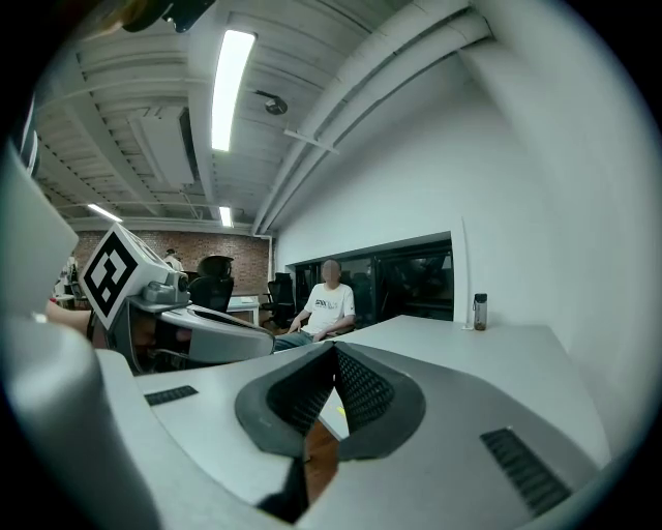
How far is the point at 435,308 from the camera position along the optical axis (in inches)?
49.41

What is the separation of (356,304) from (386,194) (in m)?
1.390

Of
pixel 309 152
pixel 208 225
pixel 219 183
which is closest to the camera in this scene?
pixel 309 152

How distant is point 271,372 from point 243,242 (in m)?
5.012

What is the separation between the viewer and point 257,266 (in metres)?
4.385

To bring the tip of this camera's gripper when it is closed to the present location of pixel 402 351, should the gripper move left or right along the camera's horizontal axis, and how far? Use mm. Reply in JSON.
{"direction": "right", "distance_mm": 286}

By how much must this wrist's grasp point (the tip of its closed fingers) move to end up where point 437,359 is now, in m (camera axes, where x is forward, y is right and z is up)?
(0.351, 0.376, -0.286)

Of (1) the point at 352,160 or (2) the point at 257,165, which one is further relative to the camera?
(2) the point at 257,165

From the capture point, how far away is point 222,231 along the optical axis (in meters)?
3.801

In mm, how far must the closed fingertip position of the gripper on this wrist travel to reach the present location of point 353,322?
1277

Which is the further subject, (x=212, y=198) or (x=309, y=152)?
(x=212, y=198)

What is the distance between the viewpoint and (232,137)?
1511 mm

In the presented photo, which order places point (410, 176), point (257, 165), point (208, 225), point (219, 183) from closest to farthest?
point (410, 176)
point (257, 165)
point (219, 183)
point (208, 225)

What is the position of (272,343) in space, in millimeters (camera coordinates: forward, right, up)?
(143, -64, -78)

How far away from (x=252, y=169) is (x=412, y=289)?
3005mm

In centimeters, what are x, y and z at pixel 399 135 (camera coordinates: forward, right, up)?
(119.2, 62.7, 127.7)

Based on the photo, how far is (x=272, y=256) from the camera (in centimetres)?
445.0

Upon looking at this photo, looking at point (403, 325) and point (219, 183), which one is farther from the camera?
point (219, 183)

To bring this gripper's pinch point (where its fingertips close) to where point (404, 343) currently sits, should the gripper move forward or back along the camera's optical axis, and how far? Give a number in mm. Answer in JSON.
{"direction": "forward", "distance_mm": 544}

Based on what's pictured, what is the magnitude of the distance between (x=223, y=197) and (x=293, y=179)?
2244 millimetres

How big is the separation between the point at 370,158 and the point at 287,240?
8.938 feet

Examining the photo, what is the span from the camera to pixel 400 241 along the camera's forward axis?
1.290 metres

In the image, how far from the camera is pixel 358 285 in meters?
2.021

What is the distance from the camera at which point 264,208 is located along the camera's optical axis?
2784mm

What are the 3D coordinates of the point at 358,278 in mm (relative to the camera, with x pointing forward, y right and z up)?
(2023, 303, -167)

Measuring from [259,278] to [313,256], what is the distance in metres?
2.779

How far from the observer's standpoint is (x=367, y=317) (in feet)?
6.147
